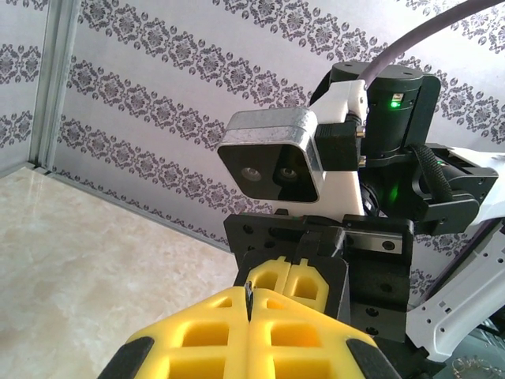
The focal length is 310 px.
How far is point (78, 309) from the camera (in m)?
0.43
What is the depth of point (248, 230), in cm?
18.3
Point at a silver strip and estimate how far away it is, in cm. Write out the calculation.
Pixel: (364, 240)
Opposite edges: (352, 240), (401, 244)
Apparent span = √((401 − 352)² + (244 − 240)²) = 49 px
Physical span ≈ 2.4 cm
Distance = focal length × physical span ÷ apparent span = 310 × 2.4 ÷ 49 = 15.2 cm
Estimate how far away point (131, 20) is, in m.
0.60
